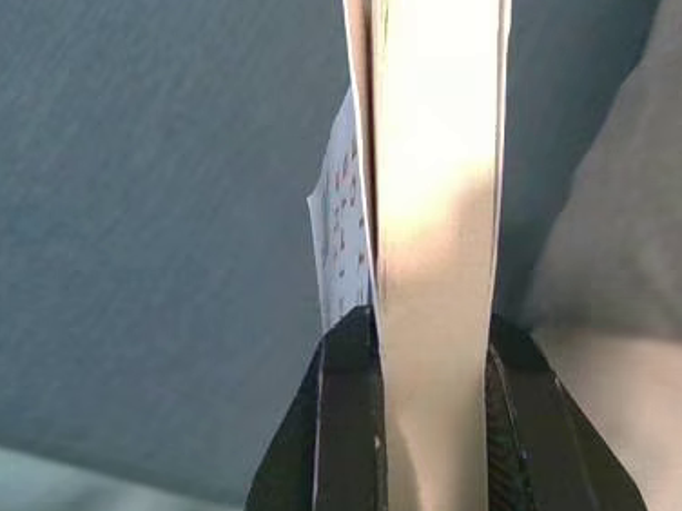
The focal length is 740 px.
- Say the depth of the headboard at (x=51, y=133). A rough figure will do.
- 11 inches
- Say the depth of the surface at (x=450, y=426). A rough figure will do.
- 3 inches
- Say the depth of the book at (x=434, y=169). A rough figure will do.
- 4 inches
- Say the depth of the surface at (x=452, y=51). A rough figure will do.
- 4 inches
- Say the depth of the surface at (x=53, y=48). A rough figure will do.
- 11 inches
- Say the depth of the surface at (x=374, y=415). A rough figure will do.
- 3 inches
